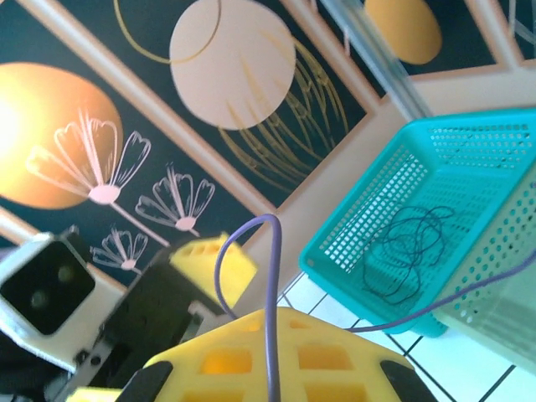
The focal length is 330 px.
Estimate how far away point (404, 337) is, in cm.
46.3
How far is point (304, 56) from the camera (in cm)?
69.6
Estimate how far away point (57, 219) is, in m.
0.645
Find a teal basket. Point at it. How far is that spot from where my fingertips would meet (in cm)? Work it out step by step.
Where the fingertips would meet: at (275, 326), depth ≈ 9.3 cm
Teal basket: at (469, 158), depth ≈ 55.9 cm
Forward = object depth − fingertip depth = 55.9 − 9.3 = 46.6 cm
Right of the fingertips ≈ 34.1 cm
Down from the fingertips ≈ -11.2 cm
Distance = √(forward² + right² + down²) = √(46.6² + 34.1² + (-11.2)²) = 58.8 cm
